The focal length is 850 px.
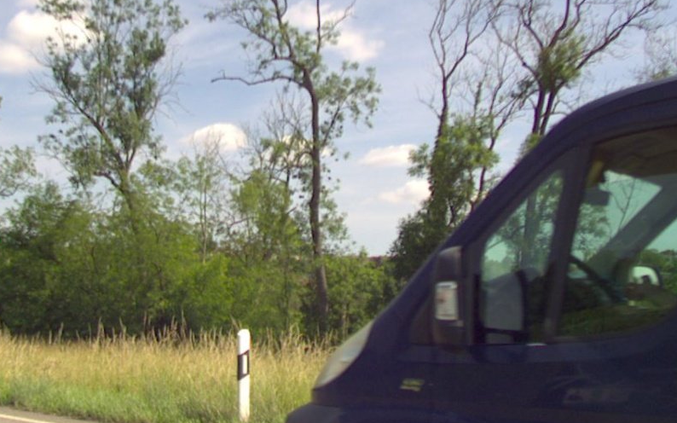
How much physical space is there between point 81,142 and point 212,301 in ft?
35.6

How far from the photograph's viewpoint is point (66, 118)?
3945 centimetres

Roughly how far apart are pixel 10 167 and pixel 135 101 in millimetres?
14217

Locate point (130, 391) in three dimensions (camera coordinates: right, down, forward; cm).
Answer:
(-280, 234, 1099)

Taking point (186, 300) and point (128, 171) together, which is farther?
point (128, 171)

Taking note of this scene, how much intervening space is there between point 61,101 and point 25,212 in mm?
6389

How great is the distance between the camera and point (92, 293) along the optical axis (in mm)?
42667

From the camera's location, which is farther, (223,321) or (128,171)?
(128,171)

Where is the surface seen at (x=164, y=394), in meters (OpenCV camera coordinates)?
(-2.28, 2.31, 10.78)

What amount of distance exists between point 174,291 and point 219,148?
10.8 meters

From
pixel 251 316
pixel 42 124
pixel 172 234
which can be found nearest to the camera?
pixel 42 124

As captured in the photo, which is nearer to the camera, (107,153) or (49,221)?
(107,153)

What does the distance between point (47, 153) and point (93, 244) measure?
7.47m

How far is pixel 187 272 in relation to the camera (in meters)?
41.2

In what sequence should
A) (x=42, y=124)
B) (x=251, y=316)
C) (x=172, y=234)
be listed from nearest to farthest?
(x=42, y=124) < (x=172, y=234) < (x=251, y=316)

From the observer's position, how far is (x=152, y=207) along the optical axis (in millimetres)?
41708

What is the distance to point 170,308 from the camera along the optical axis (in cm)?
3950

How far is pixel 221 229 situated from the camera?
54269 mm

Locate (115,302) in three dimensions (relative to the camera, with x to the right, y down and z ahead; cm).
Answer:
(-1269, 495, 4663)

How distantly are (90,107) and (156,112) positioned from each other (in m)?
6.38

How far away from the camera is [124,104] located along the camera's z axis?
4610 centimetres

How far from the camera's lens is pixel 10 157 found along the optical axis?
5612cm

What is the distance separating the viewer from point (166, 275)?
41.4 metres
